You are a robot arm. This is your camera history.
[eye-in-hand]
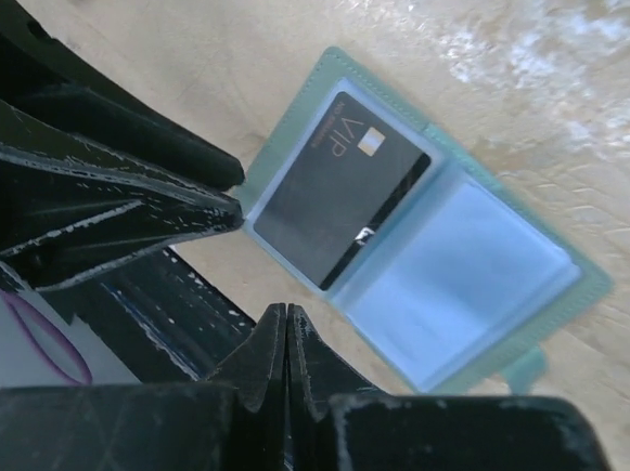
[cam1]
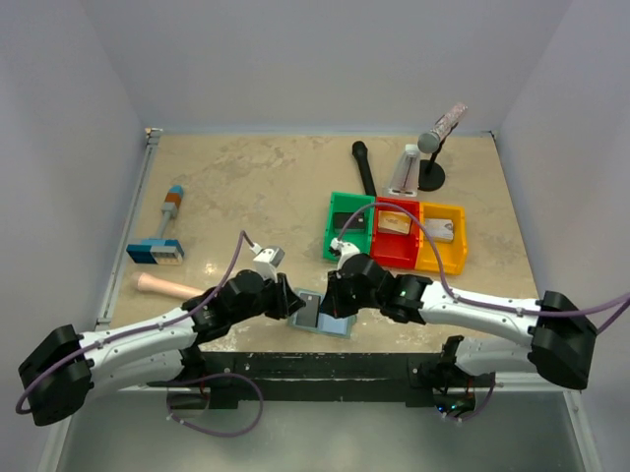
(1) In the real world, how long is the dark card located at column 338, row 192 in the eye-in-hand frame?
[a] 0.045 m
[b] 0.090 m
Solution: [b] 0.090 m
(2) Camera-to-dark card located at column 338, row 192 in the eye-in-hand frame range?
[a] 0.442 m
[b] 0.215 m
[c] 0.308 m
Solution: [b] 0.215 m
